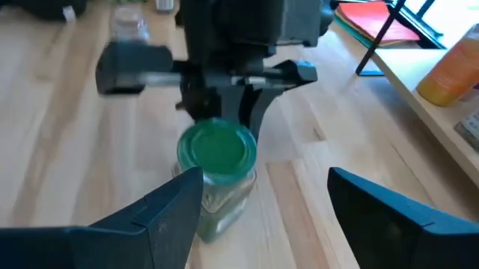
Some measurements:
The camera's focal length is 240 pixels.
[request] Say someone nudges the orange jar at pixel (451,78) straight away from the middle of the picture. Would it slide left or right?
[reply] Right
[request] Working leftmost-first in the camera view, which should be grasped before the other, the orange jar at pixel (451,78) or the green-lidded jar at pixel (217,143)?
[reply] The green-lidded jar
